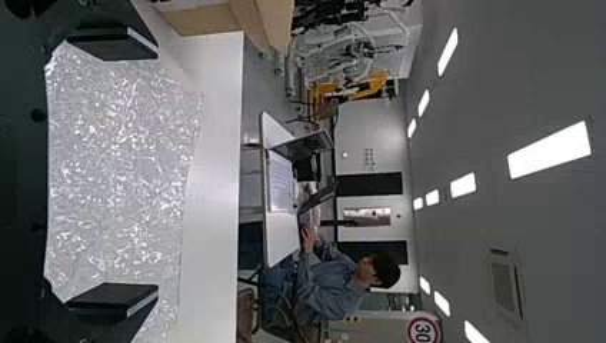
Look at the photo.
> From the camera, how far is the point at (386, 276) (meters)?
1.772
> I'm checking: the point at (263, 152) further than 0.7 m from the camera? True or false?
true
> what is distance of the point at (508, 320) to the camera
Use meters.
3.484
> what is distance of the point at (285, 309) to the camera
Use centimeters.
173.4
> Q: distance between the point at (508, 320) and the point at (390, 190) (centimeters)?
453.7
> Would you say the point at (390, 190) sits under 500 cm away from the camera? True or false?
false
